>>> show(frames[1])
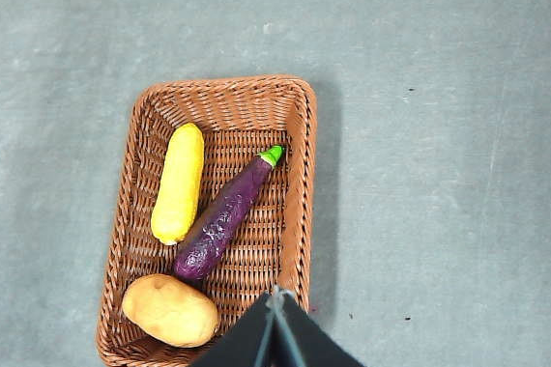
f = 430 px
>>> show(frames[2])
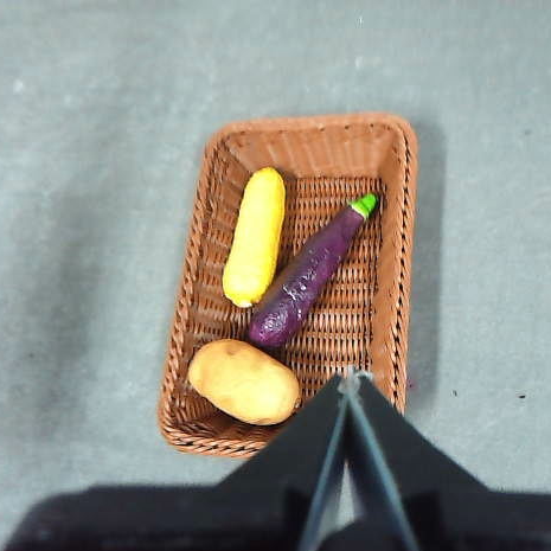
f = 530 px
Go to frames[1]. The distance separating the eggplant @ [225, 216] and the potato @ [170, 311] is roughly 10.0 cm.
